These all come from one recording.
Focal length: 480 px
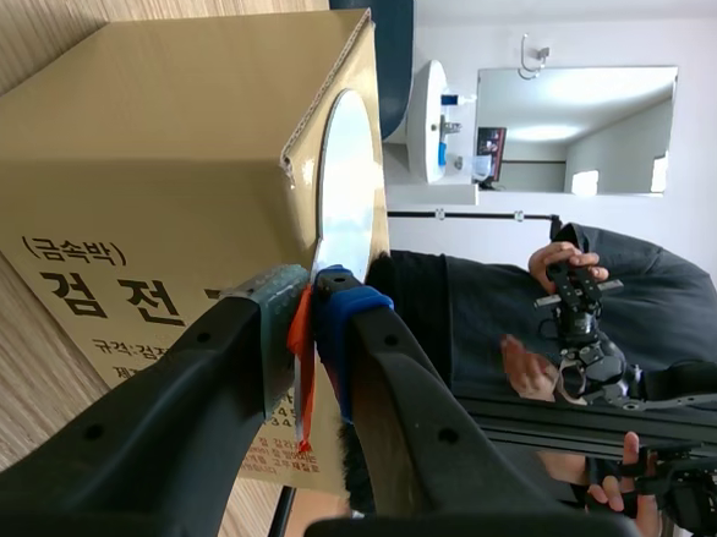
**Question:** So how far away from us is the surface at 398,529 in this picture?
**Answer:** ~0.042m

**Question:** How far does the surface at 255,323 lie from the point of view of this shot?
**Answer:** ~0.089m

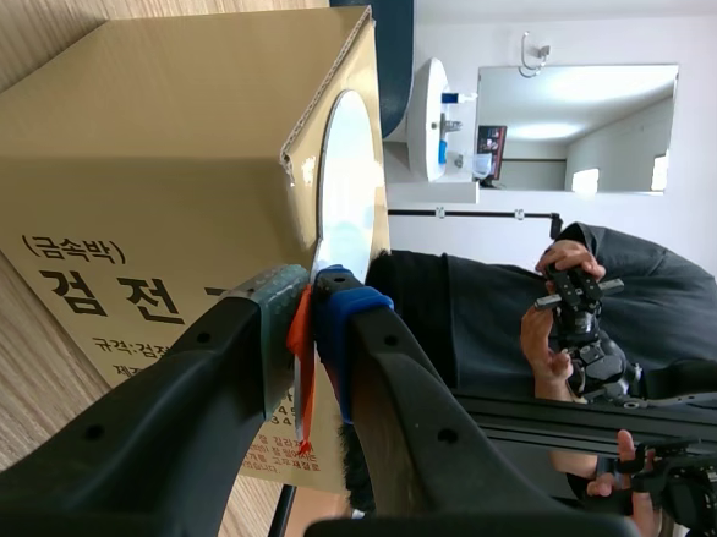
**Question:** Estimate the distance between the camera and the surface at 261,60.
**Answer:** ~0.137m

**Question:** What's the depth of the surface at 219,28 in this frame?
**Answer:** ~0.161m

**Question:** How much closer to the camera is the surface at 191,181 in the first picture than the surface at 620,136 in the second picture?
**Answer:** 2.369m

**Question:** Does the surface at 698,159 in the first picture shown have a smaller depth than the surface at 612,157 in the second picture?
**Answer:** yes

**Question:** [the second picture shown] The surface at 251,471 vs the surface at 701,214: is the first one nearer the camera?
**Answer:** yes

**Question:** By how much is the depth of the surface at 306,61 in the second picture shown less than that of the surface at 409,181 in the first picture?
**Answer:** 2.153m

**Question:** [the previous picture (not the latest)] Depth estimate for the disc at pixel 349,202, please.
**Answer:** ~0.141m

